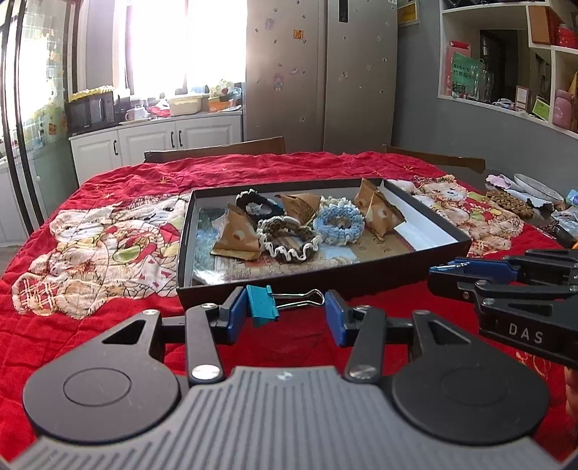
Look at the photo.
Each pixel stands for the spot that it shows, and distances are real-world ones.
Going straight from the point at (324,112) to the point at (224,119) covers sixty-nine centimetres.
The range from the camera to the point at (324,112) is one hundred forty-two centimetres.
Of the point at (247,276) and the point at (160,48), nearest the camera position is the point at (247,276).
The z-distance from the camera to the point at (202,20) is one hundred sixty-two centimetres.
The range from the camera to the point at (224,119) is one hundred sixty-eight centimetres.
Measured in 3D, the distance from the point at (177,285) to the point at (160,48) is two hundred thirty-six centimetres.
